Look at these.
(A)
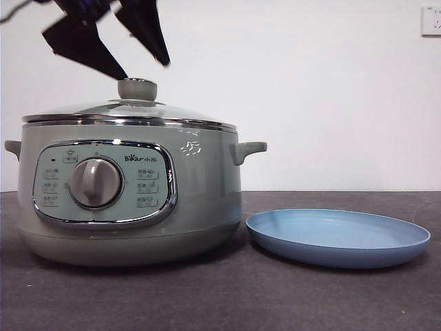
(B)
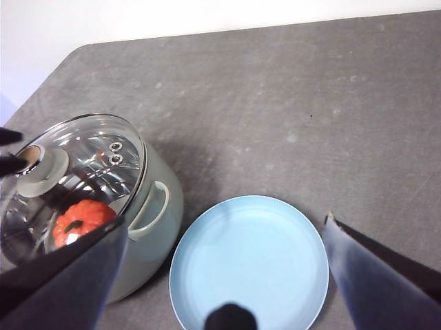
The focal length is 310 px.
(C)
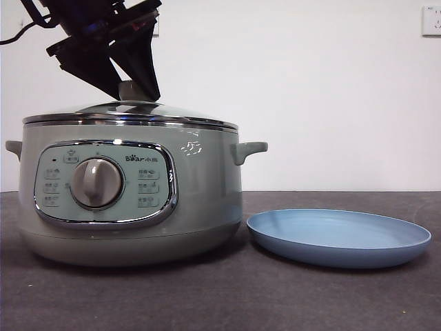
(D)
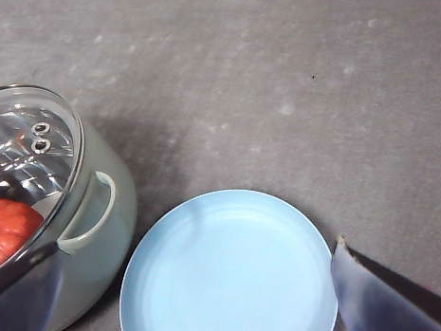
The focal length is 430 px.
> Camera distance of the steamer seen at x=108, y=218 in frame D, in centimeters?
34.0 centimetres.
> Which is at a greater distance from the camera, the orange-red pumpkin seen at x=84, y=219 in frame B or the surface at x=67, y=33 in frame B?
The surface at x=67, y=33 in frame B.
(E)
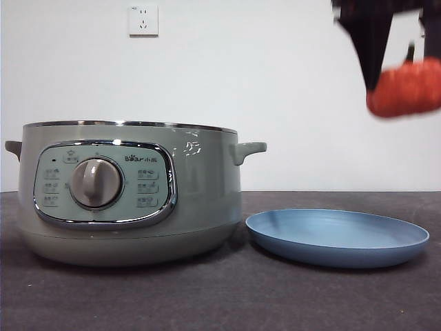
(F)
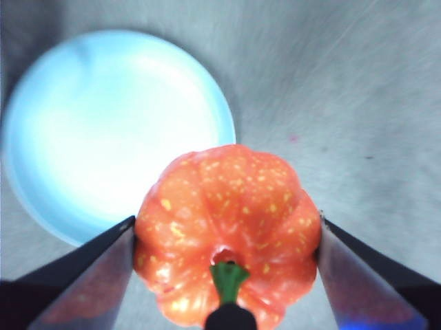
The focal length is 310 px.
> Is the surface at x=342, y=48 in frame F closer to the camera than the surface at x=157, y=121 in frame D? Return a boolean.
True
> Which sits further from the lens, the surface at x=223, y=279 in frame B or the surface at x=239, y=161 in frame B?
The surface at x=239, y=161 in frame B.
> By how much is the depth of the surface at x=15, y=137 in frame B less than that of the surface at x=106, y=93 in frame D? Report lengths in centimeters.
21.0 centimetres.
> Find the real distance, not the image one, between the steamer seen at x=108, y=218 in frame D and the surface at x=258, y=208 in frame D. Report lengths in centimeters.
15.7 centimetres.
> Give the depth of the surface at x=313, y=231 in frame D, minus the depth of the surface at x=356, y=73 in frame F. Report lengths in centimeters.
5.7 centimetres.
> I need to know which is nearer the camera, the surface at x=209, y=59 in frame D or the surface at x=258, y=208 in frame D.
The surface at x=258, y=208 in frame D.
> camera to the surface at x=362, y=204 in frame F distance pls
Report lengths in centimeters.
35.0 centimetres.
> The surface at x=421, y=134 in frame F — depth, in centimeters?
35.4 centimetres.
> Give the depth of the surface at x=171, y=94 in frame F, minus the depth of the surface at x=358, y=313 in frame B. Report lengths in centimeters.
20.1 centimetres.
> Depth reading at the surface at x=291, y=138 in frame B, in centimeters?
51.3 centimetres.
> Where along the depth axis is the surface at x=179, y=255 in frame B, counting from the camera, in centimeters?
42.3 centimetres.
